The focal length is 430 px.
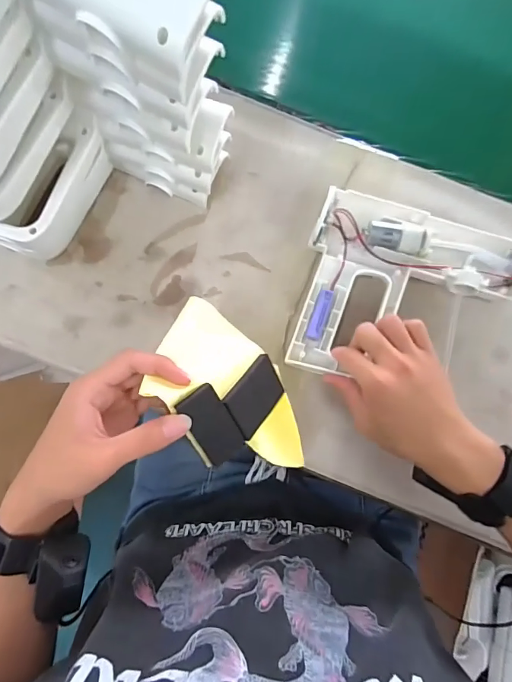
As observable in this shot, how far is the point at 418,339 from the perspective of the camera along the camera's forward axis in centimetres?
37.1

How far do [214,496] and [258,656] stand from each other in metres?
0.27

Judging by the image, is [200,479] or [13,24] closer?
[13,24]

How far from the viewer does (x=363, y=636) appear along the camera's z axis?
0.32m

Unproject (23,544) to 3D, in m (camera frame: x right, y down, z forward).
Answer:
(-0.171, 0.149, 0.301)

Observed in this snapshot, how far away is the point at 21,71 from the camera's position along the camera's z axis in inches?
11.28

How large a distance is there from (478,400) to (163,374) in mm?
333

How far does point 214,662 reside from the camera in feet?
0.85

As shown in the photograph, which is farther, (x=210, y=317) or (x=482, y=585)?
(x=482, y=585)

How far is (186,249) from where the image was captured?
453 millimetres

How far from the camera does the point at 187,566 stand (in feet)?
1.28

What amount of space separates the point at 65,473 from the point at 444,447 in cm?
28.4

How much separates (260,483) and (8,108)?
0.47m

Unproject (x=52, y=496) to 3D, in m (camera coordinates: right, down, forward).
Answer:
(-0.139, 0.105, 0.280)

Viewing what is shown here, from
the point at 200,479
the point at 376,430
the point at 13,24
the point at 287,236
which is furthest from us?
the point at 200,479

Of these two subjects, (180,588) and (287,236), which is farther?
(287,236)

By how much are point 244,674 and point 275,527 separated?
19.7 cm

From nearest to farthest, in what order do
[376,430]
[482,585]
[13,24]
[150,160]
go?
[13,24] < [376,430] < [150,160] < [482,585]

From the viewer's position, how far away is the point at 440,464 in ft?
1.13

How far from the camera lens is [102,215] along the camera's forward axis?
1.481 feet

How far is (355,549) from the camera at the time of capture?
426mm

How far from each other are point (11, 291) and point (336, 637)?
1.420 ft

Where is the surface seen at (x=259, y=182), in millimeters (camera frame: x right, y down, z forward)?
(2, -169, 464)
